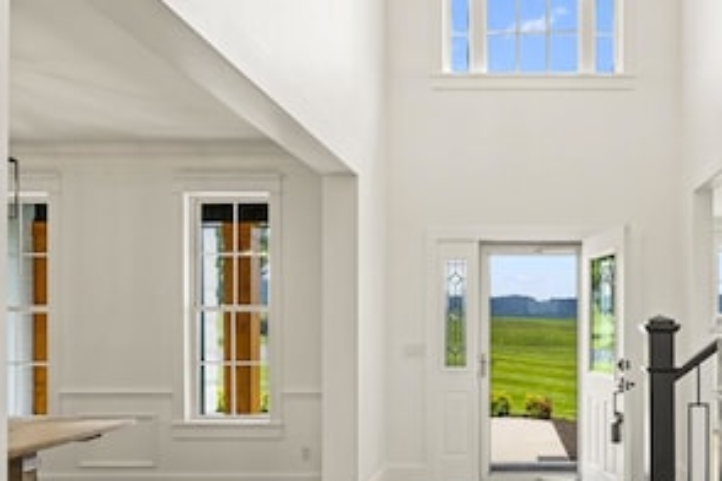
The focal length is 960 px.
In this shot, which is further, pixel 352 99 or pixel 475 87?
pixel 475 87

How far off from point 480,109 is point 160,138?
242 cm

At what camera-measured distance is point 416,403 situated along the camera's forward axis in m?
7.52

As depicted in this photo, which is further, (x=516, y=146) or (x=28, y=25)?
(x=516, y=146)

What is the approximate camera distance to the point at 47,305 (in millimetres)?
7485

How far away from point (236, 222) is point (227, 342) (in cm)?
90

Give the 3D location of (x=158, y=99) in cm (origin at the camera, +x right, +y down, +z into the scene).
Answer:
(-112, -79, 586)

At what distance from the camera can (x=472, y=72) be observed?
7824 millimetres

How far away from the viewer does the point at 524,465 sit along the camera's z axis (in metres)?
8.79

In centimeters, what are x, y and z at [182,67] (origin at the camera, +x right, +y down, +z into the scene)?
(-65, -64, 385)

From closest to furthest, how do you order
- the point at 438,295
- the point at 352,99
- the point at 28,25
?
the point at 28,25, the point at 352,99, the point at 438,295

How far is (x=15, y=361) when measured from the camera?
7542mm

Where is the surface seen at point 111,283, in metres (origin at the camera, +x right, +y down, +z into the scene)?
(-1.78, 0.33, 7.38)

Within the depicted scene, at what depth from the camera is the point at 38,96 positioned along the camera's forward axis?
600 cm

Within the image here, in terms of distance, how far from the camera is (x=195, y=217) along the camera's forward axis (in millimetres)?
7441

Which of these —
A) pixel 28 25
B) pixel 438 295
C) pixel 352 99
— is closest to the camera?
pixel 28 25

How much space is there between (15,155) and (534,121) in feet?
12.6

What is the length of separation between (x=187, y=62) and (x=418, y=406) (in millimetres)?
4364

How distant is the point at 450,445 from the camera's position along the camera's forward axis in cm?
745

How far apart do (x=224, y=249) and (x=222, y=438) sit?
1.40 meters

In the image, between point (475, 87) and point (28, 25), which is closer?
point (28, 25)

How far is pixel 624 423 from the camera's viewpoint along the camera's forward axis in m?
6.59

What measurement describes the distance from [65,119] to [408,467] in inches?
137
